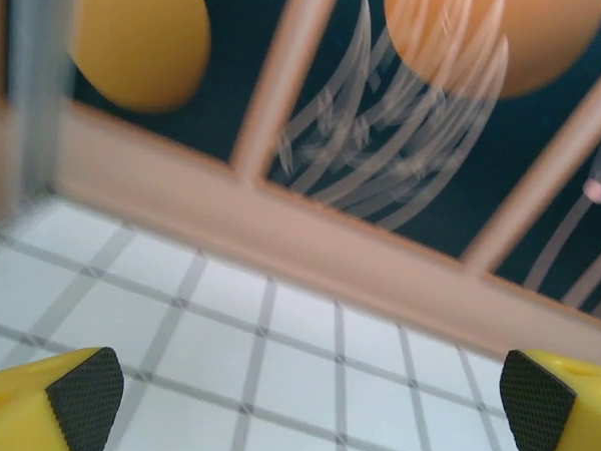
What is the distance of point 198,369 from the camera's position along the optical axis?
1.280ft

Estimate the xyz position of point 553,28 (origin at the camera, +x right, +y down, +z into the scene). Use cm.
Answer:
(27.1, -21.1, 41.5)

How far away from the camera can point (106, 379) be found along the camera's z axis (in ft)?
0.292

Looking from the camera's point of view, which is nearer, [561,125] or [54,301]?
[54,301]

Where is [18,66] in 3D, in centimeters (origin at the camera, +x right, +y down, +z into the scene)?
(-30.9, -17.4, 43.3)

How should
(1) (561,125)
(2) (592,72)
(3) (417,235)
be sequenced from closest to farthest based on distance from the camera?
(2) (592,72) < (1) (561,125) < (3) (417,235)

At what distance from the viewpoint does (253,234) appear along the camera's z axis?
1.846 feet

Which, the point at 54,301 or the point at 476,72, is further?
the point at 476,72

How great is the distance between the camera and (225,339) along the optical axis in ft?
1.420

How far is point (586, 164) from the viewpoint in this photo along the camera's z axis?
0.484 meters

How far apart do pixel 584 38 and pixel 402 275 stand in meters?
0.355

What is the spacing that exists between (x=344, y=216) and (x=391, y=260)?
98mm

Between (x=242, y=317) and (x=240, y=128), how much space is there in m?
0.229

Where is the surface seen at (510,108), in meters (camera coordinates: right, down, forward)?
(0.247, -0.137, 0.458)

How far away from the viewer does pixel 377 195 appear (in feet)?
1.716

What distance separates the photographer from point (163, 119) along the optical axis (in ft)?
1.620

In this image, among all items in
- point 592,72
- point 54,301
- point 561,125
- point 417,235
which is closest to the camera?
point 54,301

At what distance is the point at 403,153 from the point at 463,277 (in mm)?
214

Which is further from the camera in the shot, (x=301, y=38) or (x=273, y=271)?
(x=273, y=271)

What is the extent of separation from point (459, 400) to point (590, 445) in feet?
1.617

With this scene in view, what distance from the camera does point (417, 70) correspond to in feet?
1.461

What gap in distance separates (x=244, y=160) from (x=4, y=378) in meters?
0.451

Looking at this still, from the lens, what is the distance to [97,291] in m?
0.417
